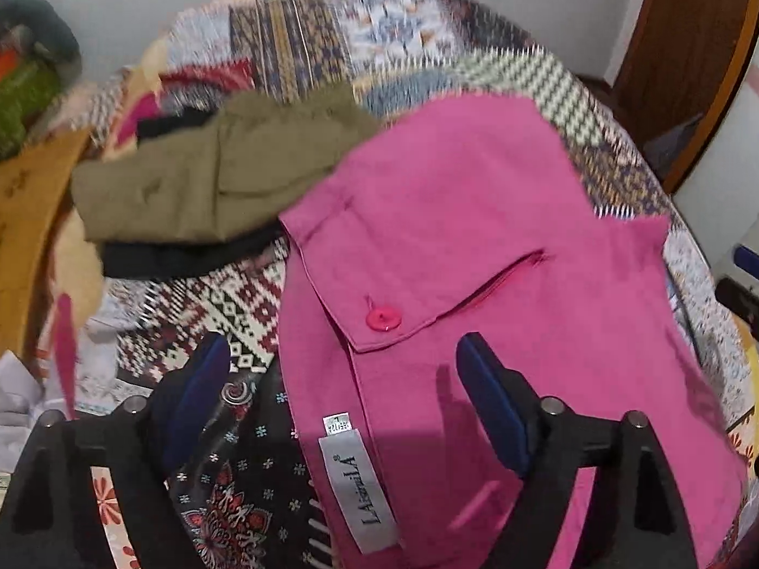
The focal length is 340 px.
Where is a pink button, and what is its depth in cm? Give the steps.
Position in the image: (383, 320)
Endpoints: (365, 319), (401, 319)
Size in pixels = 401 - 365 = 36 px
Real size ≈ 1.8 cm
Depth = focal length * real size / size in pixels = 340 * 1.8 / 36 = 17.0 cm
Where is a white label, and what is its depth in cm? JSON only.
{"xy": [365, 491], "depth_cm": 11.1}
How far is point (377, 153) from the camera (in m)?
0.252
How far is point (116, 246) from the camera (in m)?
0.269
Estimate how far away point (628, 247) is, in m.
0.187
